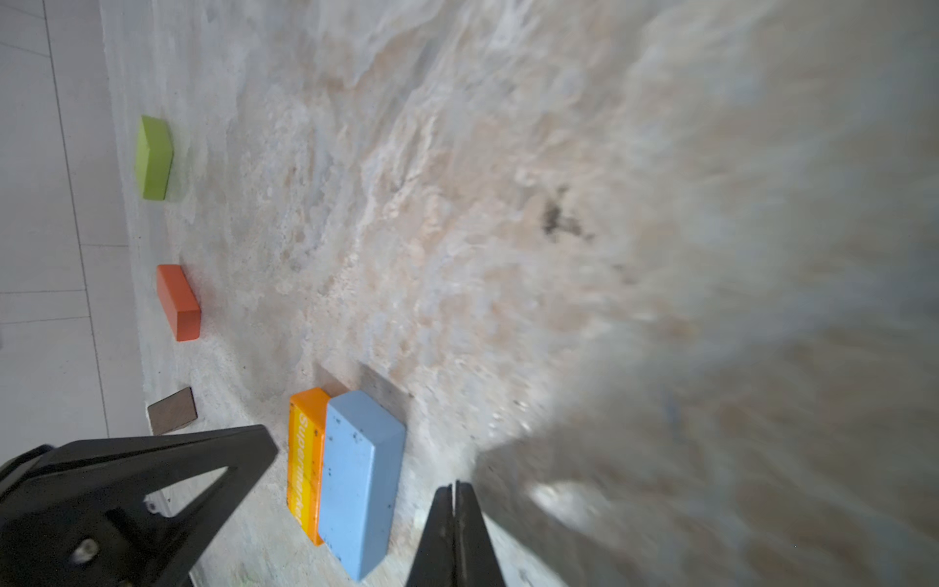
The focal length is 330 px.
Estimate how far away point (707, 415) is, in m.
0.061
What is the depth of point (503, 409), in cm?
9.0
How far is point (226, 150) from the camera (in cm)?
19.2
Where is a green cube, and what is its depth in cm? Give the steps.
Pixel: (154, 147)
Edge pixels: (150, 200), (157, 119)
Size in pixels = sqrt((157 - 150)^2 + (200 - 119)^2) = 81 px
True size ≈ 6.4 cm
Depth = focal length * true size / size in pixels = 330 * 6.4 / 81 = 26.1 cm
